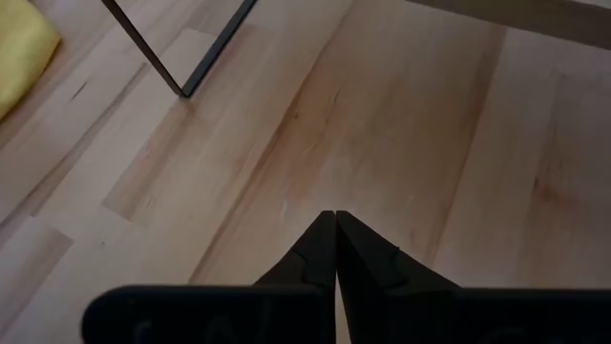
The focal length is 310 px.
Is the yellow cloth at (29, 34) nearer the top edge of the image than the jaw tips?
Yes.

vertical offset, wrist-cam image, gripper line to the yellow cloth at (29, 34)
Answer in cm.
Roughly 8.0 cm up.

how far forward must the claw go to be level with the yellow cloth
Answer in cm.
Close to 21.1 cm.

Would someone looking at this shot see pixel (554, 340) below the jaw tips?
Yes.

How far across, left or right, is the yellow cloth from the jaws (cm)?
Close to 26.7 cm to the left.

